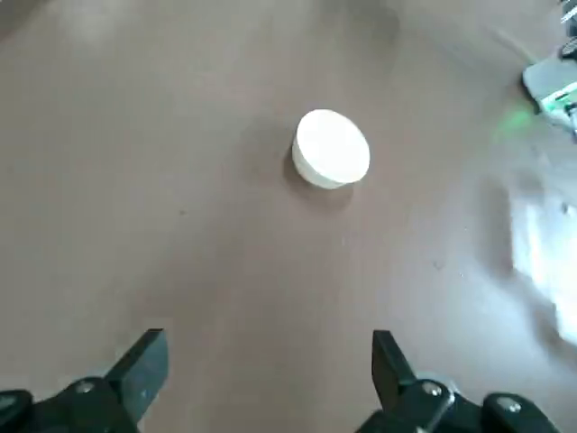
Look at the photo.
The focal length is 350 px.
Query: Answer this for the image: the spot at (32,377) closer to the camera than the bowl @ (332,149)?
Result: Yes
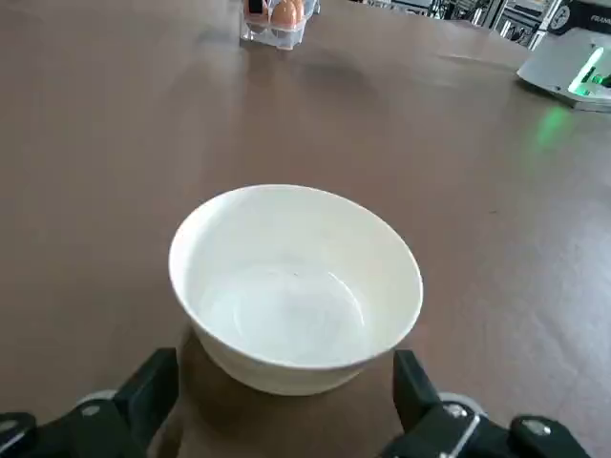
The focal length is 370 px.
Query: Answer this for the image: the spot at (401,291) closer to the camera than the small round white bowl @ (296,286)?
Result: Yes
